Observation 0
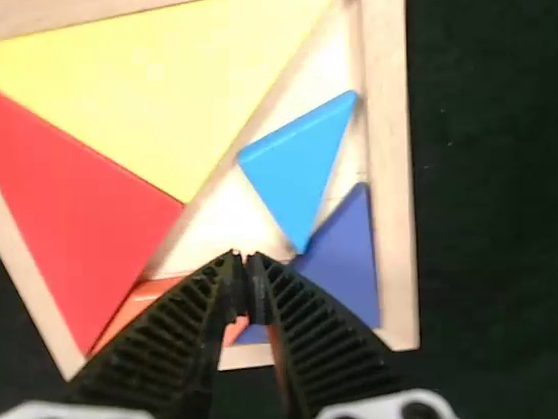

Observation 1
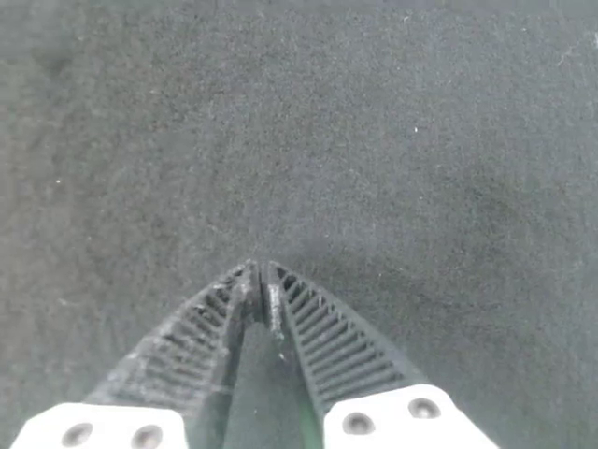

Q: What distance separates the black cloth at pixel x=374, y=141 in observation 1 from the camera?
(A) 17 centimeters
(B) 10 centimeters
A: (A) 17 centimeters
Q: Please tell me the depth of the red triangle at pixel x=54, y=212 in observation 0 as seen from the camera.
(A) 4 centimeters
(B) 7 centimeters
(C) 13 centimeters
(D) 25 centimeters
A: (C) 13 centimeters
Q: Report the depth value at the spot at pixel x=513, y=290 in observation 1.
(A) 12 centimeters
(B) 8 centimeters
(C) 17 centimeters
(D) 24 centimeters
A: (C) 17 centimeters
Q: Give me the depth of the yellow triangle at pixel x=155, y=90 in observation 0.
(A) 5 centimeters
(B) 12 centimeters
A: (B) 12 centimeters
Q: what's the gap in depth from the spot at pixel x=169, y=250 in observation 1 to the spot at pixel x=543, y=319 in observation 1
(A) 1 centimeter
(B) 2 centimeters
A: (B) 2 centimeters
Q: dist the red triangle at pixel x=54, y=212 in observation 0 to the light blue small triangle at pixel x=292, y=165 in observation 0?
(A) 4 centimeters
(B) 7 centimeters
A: (B) 7 centimeters
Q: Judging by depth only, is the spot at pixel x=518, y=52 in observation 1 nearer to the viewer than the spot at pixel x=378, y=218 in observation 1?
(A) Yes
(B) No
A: (B) No
